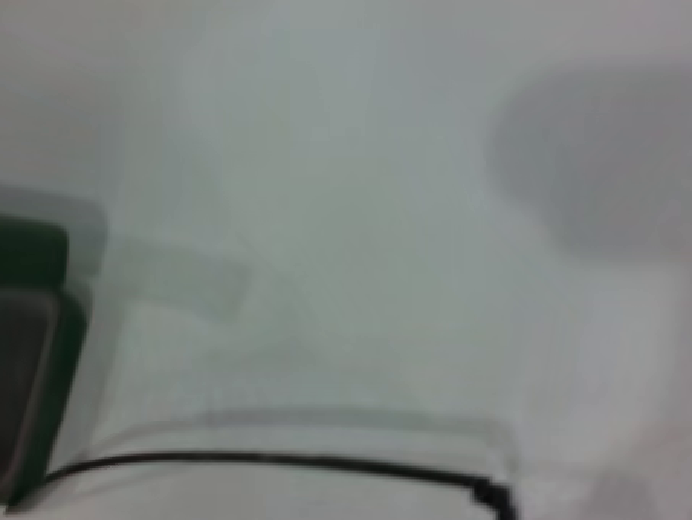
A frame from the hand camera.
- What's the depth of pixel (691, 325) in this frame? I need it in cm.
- 26.8 centimeters.
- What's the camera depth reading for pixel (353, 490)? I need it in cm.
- 26.5 centimeters.
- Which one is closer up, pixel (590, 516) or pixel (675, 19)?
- Pixel (590, 516).
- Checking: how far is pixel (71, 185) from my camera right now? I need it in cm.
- 30.2 centimeters.
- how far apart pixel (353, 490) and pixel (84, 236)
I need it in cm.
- 11.9 centimeters.
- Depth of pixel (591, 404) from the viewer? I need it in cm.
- 26.4 centimeters.
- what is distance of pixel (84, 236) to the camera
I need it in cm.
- 29.8 centimeters.
